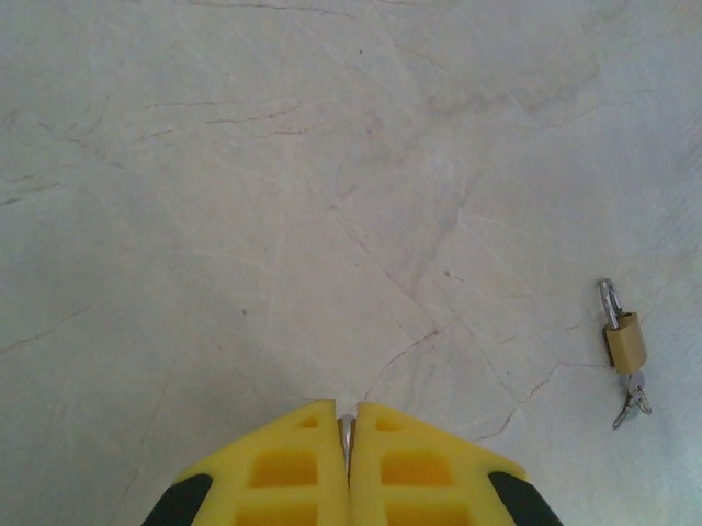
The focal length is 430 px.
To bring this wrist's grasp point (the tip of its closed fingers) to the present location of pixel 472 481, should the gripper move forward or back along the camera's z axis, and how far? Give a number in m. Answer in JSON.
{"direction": "back", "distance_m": 0.032}

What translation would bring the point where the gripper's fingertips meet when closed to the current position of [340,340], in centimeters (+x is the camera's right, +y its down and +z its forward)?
(-0.2, -1.3, 3.5)

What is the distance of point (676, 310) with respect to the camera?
0.930 ft

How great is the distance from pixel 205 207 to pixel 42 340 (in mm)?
45

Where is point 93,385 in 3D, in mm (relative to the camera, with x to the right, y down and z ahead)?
(-53, 26, 91)

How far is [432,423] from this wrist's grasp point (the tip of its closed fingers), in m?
0.064

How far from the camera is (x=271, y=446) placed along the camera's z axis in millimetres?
72

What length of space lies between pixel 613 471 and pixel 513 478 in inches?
8.09

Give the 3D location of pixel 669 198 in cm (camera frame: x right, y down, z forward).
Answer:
(22.4, -4.5, 29.4)

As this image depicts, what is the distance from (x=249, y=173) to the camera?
0.379 feet

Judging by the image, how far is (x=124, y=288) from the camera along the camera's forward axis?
0.096m

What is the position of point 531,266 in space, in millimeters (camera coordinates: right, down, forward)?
(82, 1, 189)

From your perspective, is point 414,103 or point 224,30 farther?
point 414,103

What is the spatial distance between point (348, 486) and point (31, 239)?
78 millimetres

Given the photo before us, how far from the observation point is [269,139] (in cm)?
12.0

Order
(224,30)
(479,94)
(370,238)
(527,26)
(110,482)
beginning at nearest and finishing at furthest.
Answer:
(110,482) → (224,30) → (370,238) → (479,94) → (527,26)

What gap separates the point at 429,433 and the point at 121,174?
0.281 ft

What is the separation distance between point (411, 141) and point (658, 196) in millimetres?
227

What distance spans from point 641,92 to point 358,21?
0.238 metres

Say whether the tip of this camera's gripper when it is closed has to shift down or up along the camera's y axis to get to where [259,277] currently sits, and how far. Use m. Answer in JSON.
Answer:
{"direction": "up", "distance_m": 0.032}

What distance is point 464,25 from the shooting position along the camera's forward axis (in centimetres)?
17.6

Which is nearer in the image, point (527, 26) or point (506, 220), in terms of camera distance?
point (506, 220)

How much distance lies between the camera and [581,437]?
0.202m

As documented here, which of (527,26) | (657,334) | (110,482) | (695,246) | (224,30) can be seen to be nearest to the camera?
(110,482)

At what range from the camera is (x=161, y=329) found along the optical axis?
0.100 metres

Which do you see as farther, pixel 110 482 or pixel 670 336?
pixel 670 336

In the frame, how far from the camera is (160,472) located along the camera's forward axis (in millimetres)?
97
